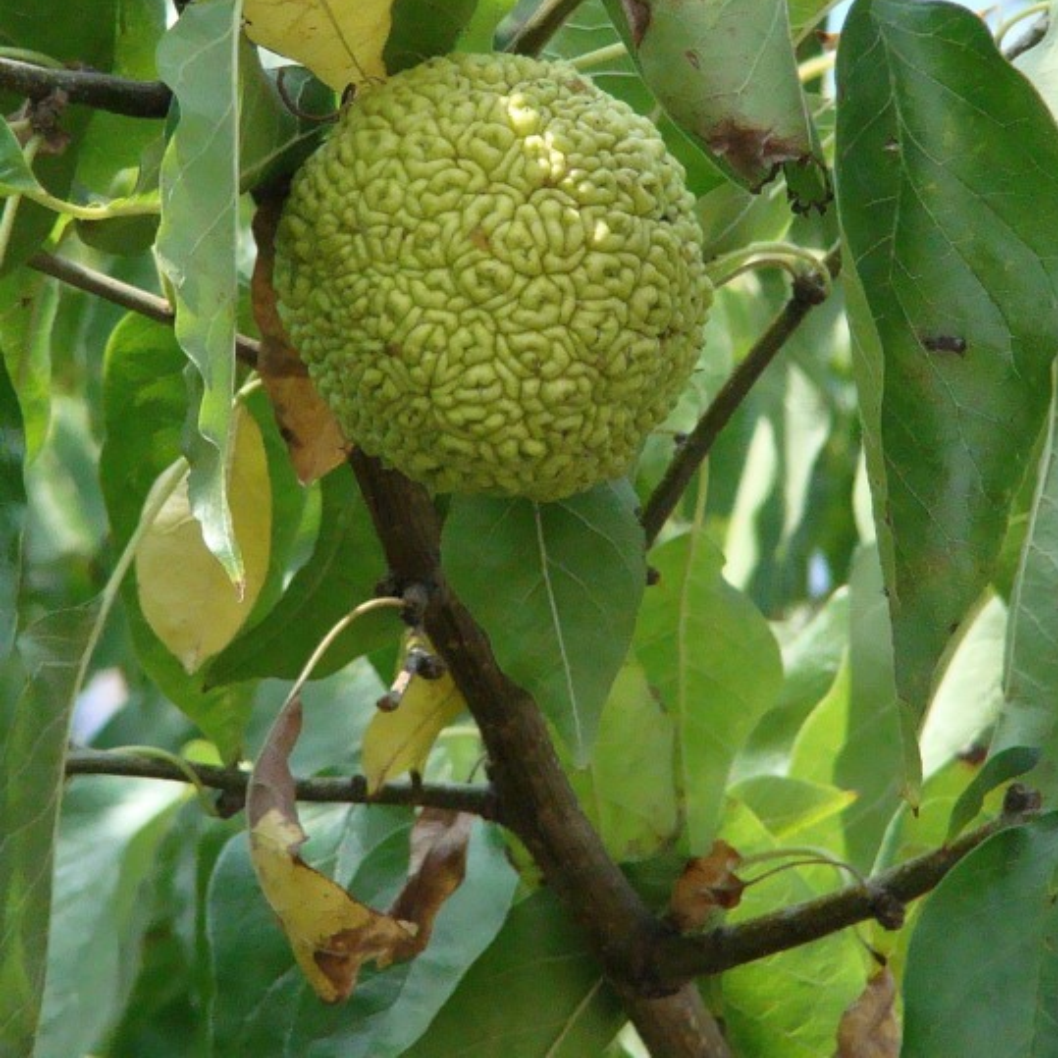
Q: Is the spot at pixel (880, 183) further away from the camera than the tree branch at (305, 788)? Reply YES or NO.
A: NO
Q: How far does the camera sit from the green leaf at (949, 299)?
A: Approximately 68.7 cm
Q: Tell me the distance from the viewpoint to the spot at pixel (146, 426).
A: Approximately 88.1 cm
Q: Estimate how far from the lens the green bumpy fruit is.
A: Approximately 70.8 cm
